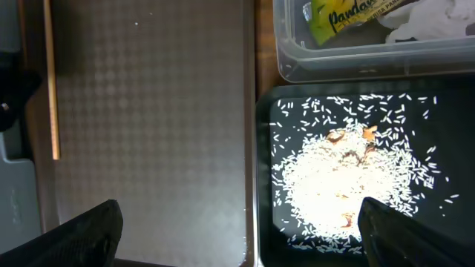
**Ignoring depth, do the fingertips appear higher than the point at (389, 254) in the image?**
Yes.

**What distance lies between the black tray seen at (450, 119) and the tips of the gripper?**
The black tray seen at (450, 119) is located 24 centimetres from the end effector's fingertips.

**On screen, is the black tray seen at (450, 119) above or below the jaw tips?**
The black tray seen at (450, 119) appears above the jaw tips in the image.

